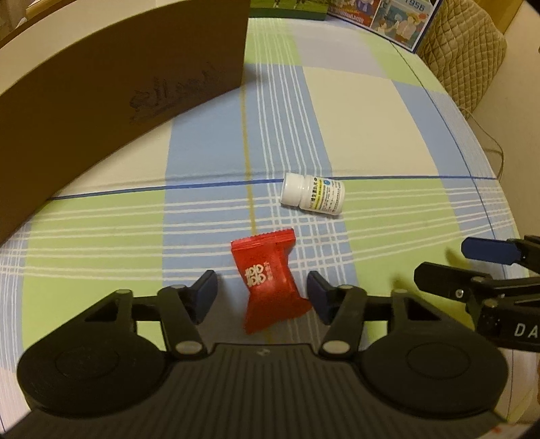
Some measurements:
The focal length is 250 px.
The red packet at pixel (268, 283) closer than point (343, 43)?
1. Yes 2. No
1
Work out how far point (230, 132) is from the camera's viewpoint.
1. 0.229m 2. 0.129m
1
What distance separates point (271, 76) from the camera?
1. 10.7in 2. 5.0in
1
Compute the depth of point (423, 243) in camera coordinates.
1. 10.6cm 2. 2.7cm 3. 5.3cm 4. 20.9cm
4
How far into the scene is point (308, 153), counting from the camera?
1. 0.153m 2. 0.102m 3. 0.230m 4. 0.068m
3
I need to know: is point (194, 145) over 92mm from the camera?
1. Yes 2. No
1
